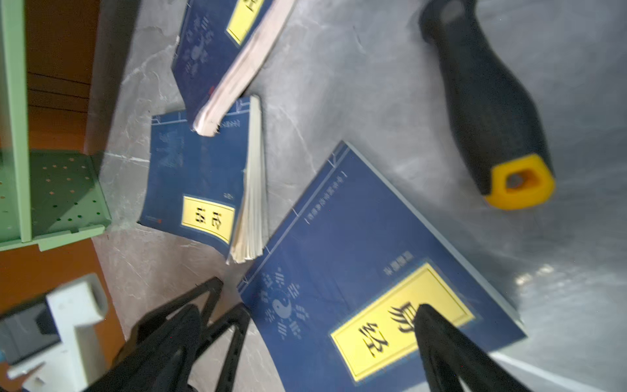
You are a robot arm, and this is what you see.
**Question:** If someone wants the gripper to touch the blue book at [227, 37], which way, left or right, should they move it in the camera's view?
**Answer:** Left

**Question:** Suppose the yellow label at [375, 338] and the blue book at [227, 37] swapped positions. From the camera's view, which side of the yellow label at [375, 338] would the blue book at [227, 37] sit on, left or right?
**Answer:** Right

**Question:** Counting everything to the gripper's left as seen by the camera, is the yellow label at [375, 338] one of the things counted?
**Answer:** No

